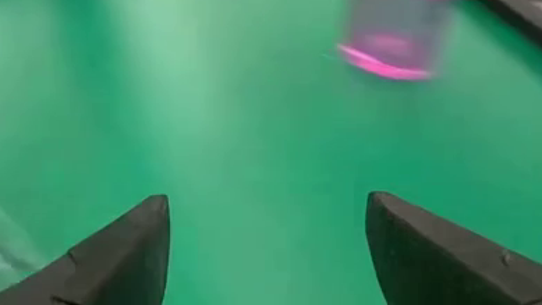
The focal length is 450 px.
Which is closer to the camera if you compare pixel x=137, y=268 and pixel x=88, y=60? -> Should be pixel x=137, y=268.
Which is closer to the camera if you compare pixel x=400, y=28 and pixel x=165, y=34? -> Should be pixel x=400, y=28.
Which is closer to the camera if you compare pixel x=73, y=55 and pixel x=137, y=123? -> Should be pixel x=137, y=123.
Find the depth of pixel x=365, y=71. -> Estimated at 35 cm.
Estimate the real-world distance between pixel x=165, y=34 and pixel x=137, y=268. -> That's roughly 35 cm.
